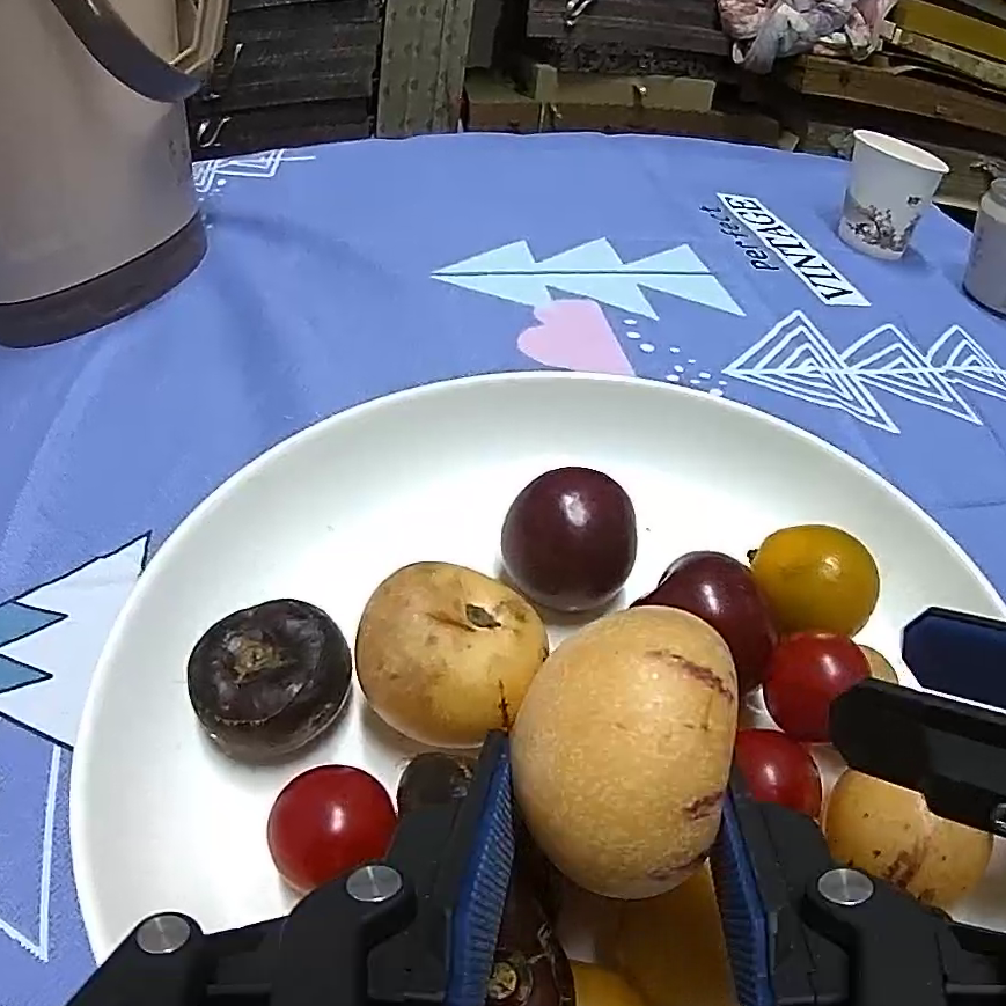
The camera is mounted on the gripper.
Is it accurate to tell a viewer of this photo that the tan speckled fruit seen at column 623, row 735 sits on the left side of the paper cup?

yes

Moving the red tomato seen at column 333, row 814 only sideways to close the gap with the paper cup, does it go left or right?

right

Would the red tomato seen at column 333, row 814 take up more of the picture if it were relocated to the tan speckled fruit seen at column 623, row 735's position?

yes

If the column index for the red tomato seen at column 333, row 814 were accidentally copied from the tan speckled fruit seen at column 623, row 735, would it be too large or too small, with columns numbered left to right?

too large

